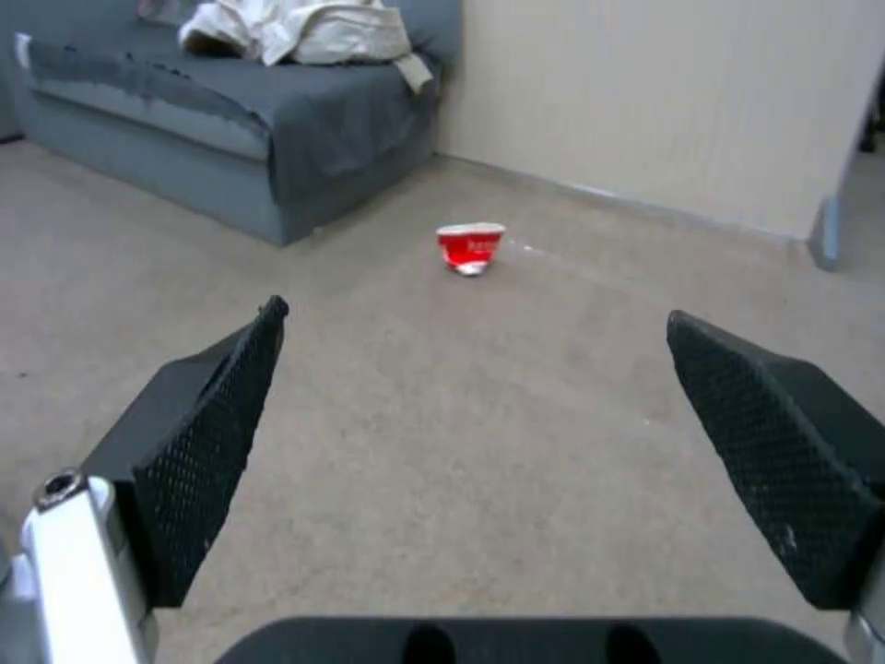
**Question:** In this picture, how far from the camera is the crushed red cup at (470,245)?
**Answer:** 103.8 cm

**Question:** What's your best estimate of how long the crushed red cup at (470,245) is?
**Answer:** 12.9 cm

